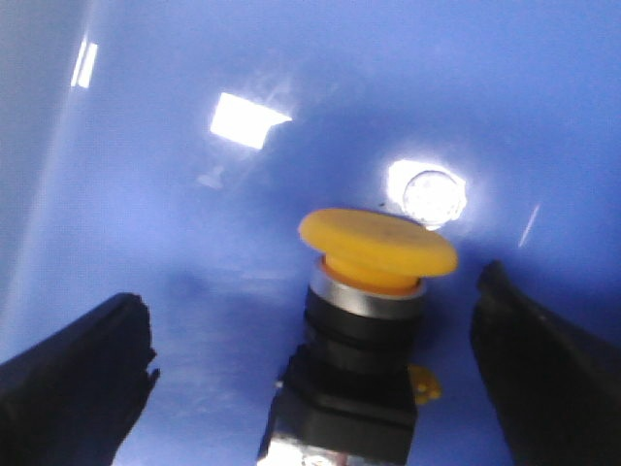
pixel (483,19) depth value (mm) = 133
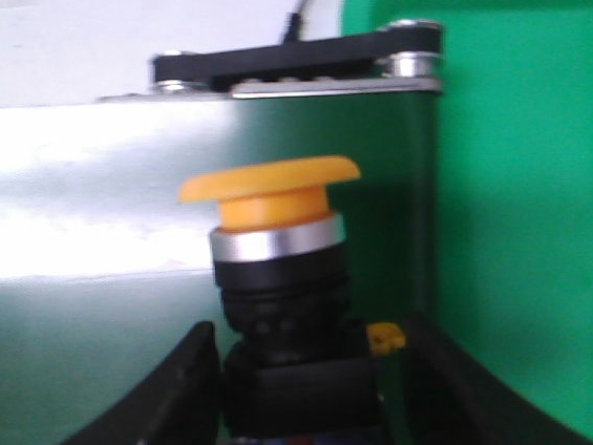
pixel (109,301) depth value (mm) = 190
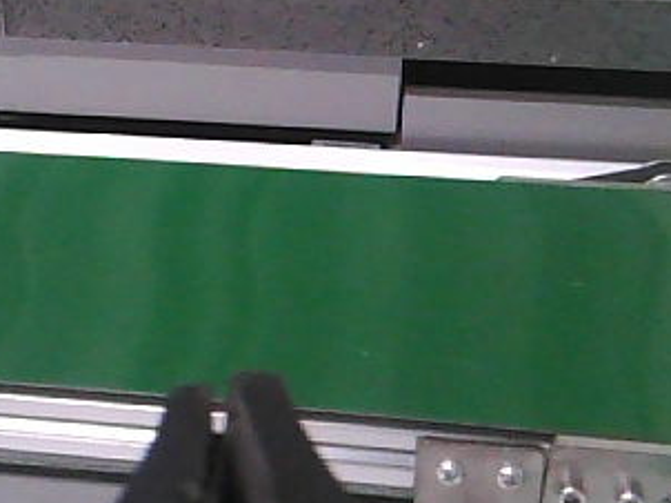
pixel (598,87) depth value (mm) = 620
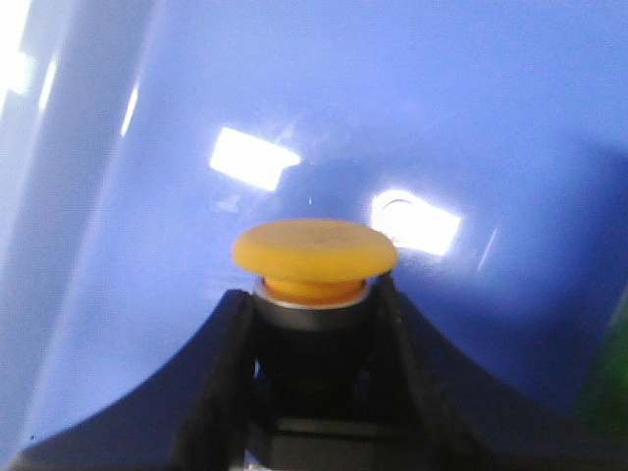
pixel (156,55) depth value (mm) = 182
